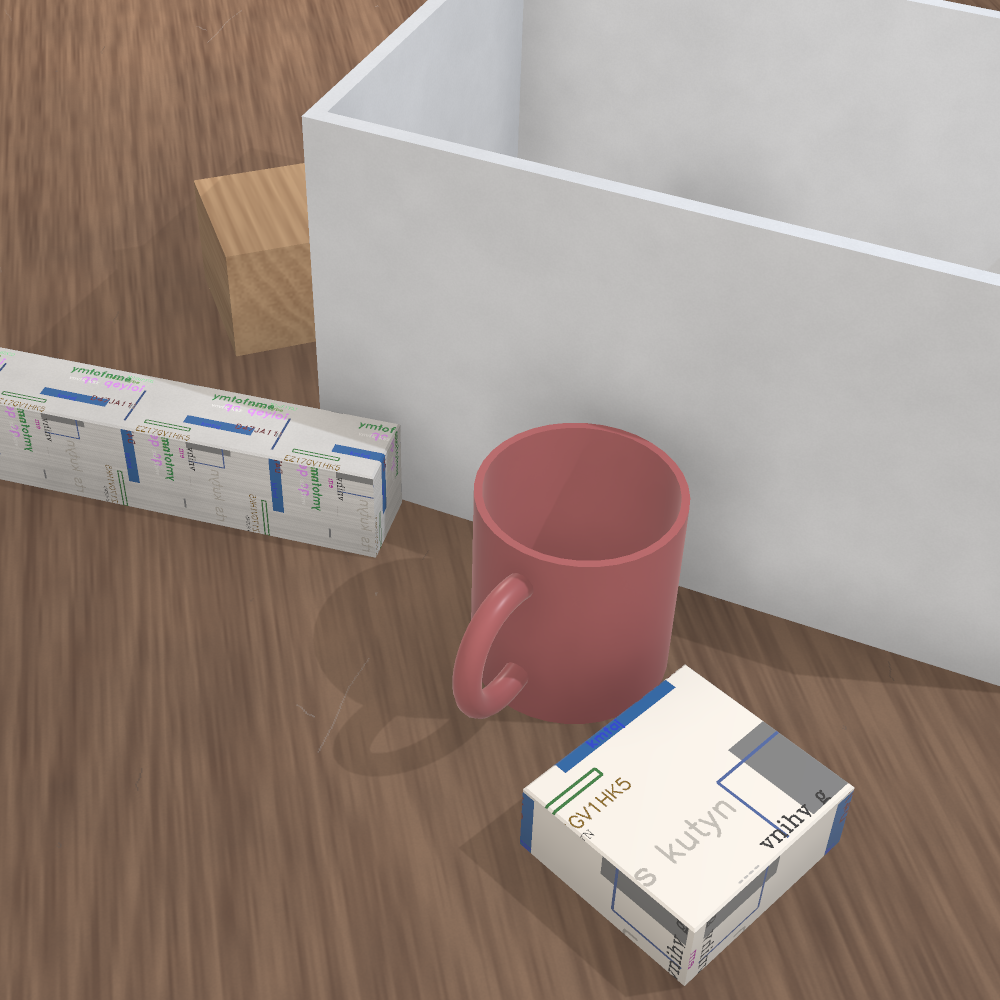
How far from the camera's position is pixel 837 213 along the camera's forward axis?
726 millimetres

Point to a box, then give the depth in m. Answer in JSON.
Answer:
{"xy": [684, 820], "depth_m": 0.513}

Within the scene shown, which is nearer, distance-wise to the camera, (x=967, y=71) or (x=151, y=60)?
(x=967, y=71)

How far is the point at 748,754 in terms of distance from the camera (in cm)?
53.4

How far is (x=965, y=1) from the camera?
104.9 centimetres

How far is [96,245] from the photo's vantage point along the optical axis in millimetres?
808

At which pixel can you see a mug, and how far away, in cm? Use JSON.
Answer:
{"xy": [567, 608], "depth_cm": 54.3}

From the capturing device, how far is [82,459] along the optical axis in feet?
2.138

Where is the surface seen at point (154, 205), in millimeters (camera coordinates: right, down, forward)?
(-182, -155, 838)

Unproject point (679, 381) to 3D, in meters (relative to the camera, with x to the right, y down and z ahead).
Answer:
(0.065, -0.043, 0.574)

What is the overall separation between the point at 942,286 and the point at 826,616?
157mm

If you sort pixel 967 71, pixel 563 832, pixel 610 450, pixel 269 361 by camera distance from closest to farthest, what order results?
pixel 563 832, pixel 610 450, pixel 967 71, pixel 269 361

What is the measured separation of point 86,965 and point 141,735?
93mm

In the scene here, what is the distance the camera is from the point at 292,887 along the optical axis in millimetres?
528

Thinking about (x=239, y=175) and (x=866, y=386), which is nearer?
(x=866, y=386)

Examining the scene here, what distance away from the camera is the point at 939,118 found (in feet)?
2.225

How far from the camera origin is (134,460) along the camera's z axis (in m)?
0.644

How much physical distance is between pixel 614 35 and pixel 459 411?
206mm

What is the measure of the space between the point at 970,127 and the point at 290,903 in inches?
16.69
